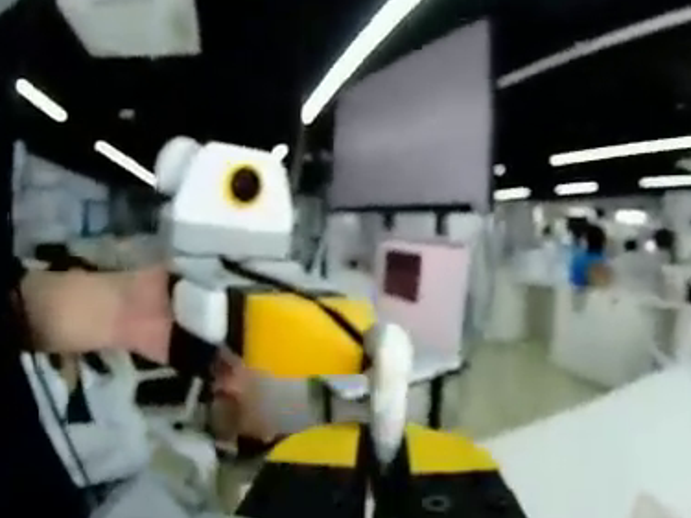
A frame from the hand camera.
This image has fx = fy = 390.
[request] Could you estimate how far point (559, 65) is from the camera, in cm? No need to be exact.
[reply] ~271 cm
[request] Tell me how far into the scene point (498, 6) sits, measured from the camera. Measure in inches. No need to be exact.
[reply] ~90 in
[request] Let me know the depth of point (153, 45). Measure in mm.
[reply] ~2307 mm
